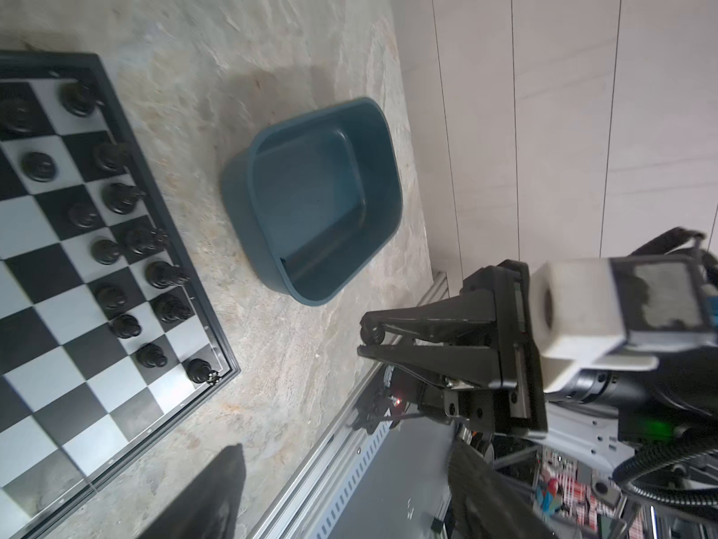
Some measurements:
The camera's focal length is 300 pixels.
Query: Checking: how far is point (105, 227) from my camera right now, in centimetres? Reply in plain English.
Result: The distance from the camera to point (105, 227) is 20.1 cm.
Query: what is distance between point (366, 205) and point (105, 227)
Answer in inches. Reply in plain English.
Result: The distance from point (366, 205) to point (105, 227) is 13.5 in.
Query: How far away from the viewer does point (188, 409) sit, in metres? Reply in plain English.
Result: The distance between the lens and point (188, 409) is 0.243 m.
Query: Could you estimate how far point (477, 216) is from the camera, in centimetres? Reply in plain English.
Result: Point (477, 216) appears at a camera distance of 67.6 cm.
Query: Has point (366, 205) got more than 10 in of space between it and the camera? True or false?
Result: true
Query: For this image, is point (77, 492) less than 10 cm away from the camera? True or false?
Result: false
